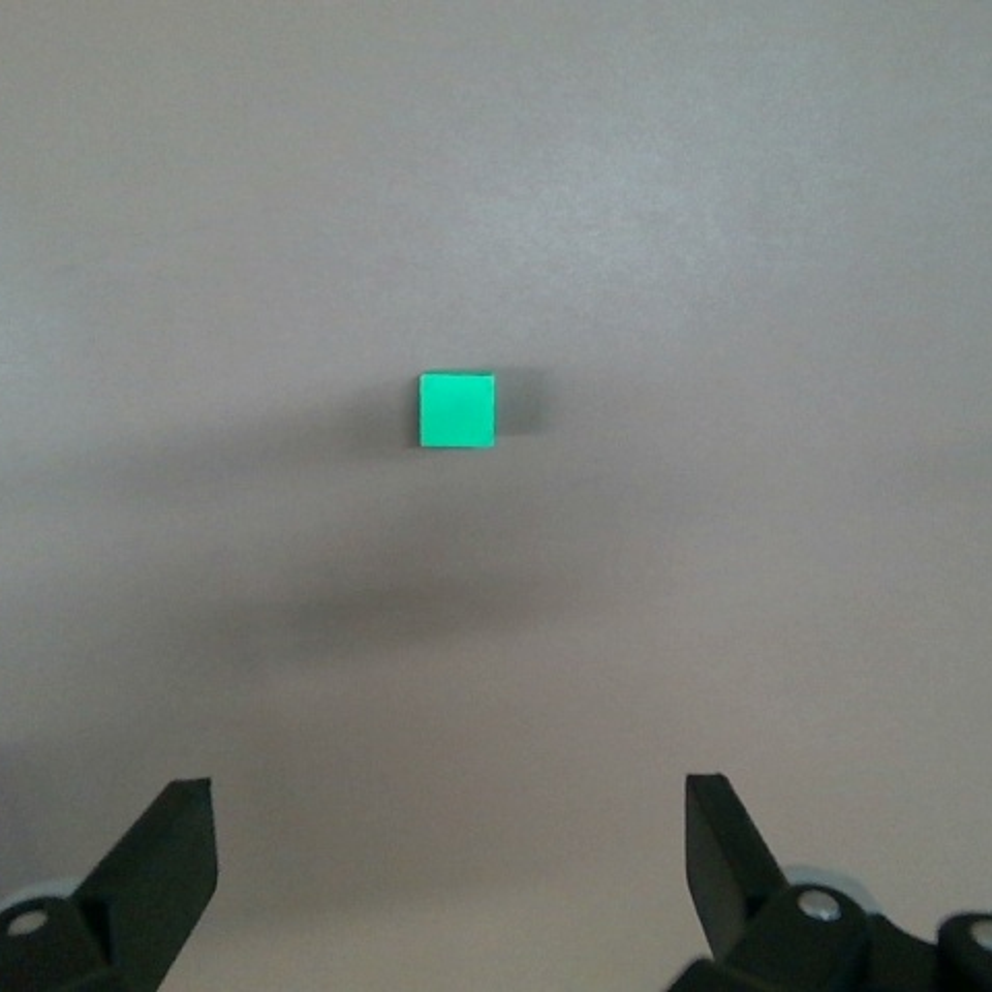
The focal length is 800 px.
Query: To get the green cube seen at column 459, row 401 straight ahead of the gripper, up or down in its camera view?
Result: Up
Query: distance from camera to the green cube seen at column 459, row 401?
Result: 15.3 inches
